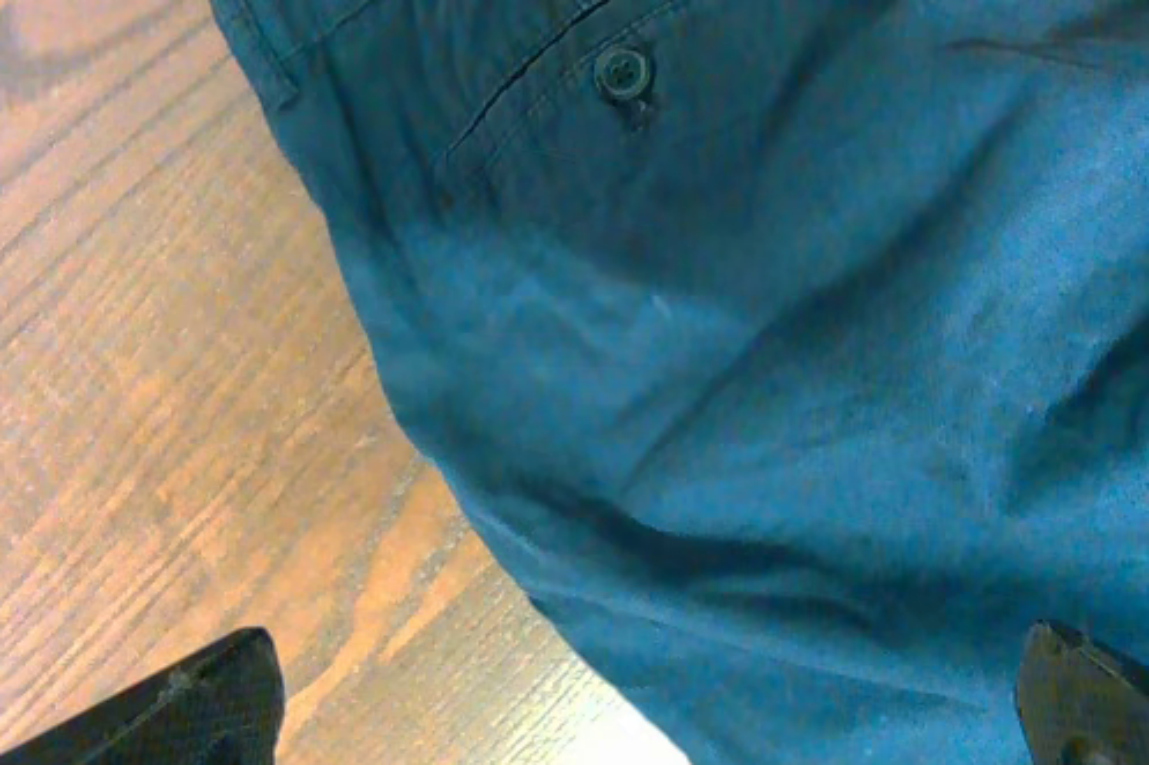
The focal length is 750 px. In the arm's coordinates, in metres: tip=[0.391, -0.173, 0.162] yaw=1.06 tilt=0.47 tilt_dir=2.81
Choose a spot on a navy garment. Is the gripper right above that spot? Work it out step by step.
Navy garment: pixel (872, 292)
Where the gripper would land: (682, 550)
Offset right in the picture ≈ 0.047 m
Offset up in the picture ≈ 0.068 m
Picture right, in the arm's axes = (cos(yaw), sin(yaw)) = (cos(1.06), sin(1.06)) = (0.489, 0.872)
Picture up, in the arm's axes = (-sin(yaw), cos(yaw)) = (-0.872, 0.489)
Move = offset right * picture right + offset up * picture up = 0.047 * (0.489, 0.872) + 0.068 * (-0.872, 0.489) = (-0.036, 0.074) m
New position = tip + move = (0.391, -0.173) + (-0.036, 0.074) = (0.355, -0.099) m
Distance to move = sqrt((-0.036)^2 + 0.074^2) = 0.082 m
Lined up (within 0.02 m)? 0.082 >= 0.02, so no
